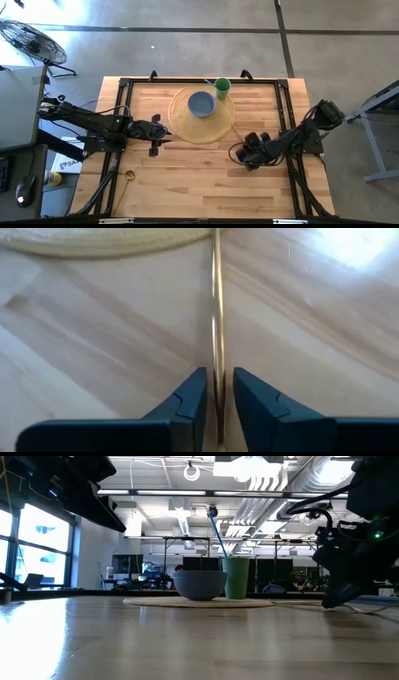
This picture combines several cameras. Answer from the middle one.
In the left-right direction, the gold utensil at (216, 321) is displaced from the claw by 0.1in left.
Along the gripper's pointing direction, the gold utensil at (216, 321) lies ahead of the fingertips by 1.1in.
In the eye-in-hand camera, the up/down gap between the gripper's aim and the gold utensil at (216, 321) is 0.9in up.
